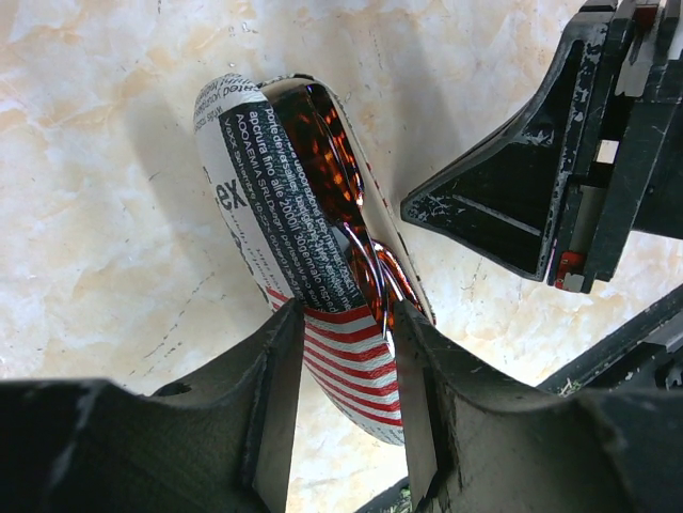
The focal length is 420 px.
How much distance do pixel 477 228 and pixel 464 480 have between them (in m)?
0.148

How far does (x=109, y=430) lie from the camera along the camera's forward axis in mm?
36

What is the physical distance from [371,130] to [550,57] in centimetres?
14.4

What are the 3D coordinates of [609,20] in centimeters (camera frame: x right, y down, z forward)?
(7.8, -7.0, 12.2)

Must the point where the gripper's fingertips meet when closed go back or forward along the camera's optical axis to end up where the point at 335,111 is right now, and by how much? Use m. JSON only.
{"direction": "forward", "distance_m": 0.029}

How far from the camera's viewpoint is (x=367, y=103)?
223 mm

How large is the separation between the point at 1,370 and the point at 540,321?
30.0 centimetres

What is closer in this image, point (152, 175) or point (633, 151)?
point (633, 151)

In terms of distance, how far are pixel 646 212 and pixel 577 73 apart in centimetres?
5.5

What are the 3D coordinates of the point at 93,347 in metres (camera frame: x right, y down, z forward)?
(-0.111, 0.040, 0.181)

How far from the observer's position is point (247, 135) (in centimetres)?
13.0

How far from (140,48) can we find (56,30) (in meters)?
0.030

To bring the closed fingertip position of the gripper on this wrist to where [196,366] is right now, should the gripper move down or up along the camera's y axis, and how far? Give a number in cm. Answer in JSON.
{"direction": "down", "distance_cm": 3.3}

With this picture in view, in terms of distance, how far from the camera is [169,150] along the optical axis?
18.7cm

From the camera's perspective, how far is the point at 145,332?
0.620 feet

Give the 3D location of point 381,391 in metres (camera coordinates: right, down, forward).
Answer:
(0.013, 0.051, 0.157)

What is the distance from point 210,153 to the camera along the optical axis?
13.7cm

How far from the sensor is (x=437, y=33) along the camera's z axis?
0.236m

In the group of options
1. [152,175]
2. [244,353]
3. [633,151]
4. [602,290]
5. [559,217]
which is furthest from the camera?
[602,290]

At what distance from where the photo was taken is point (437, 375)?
0.271 ft

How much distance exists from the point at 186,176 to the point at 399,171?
113mm

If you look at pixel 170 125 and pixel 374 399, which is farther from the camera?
pixel 170 125

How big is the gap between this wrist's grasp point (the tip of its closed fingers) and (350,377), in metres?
0.028

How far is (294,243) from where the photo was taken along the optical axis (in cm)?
13.6

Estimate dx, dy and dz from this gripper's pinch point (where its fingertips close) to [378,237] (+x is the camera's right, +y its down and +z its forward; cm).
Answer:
(1.2, -2.7, 2.5)

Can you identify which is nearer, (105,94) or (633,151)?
(633,151)

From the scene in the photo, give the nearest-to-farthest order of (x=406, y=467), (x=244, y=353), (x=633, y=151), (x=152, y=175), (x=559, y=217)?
(x=244, y=353) < (x=633, y=151) < (x=559, y=217) < (x=152, y=175) < (x=406, y=467)
